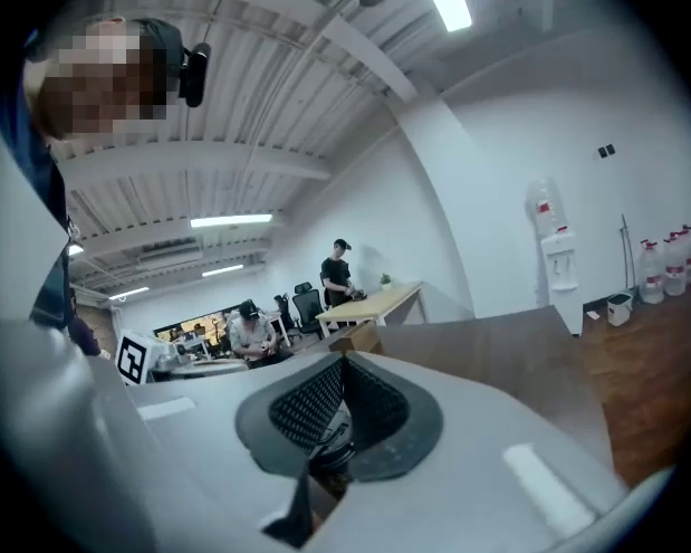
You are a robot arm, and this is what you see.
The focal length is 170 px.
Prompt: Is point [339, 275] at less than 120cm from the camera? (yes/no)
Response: no

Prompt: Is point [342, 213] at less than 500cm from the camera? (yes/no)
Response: yes

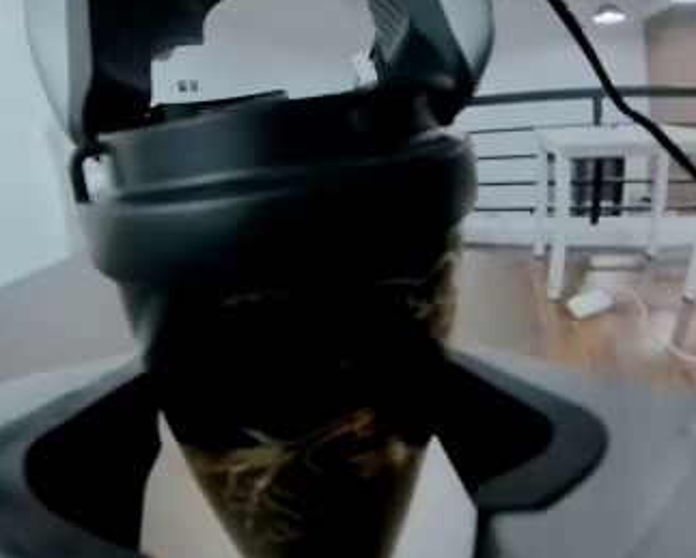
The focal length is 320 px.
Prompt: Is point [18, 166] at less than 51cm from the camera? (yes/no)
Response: no

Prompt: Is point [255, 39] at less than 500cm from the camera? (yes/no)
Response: yes

